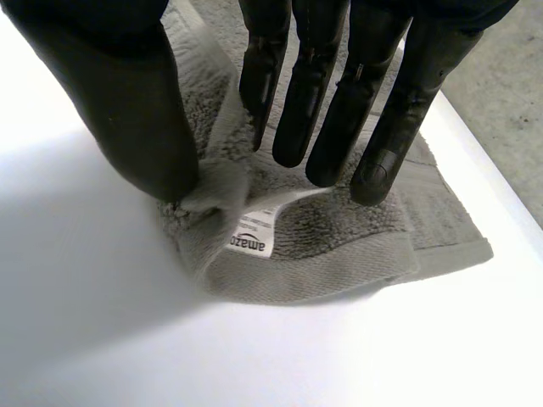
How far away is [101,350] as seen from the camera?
14.6cm

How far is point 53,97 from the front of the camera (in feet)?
0.633

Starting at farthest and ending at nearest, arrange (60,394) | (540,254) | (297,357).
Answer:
(540,254) → (297,357) → (60,394)

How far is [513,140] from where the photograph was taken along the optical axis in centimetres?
59.5

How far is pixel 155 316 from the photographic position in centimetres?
16.1

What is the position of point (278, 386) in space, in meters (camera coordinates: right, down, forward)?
(0.005, 0.096, 0.171)

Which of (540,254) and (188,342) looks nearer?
(188,342)

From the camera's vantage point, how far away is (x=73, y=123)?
191mm

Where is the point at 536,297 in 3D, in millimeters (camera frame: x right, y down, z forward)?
(278, 100, 343)

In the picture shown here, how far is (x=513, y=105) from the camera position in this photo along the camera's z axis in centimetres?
58.9

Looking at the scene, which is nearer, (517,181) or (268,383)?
(268,383)

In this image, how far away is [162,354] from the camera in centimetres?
15.6

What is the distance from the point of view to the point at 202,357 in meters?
0.162

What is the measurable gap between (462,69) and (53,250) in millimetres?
727

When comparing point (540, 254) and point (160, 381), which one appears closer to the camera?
point (160, 381)

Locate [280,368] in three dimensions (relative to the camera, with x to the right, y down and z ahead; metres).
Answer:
(0.006, 0.089, 0.176)

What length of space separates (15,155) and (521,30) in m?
0.742

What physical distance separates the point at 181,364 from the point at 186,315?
2.2 centimetres

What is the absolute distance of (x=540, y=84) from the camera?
56.1cm

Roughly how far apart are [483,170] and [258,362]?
542mm

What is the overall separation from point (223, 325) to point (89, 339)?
6.2 cm

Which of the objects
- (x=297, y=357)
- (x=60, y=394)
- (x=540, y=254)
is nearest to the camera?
(x=60, y=394)

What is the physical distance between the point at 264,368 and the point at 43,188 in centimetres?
14.4
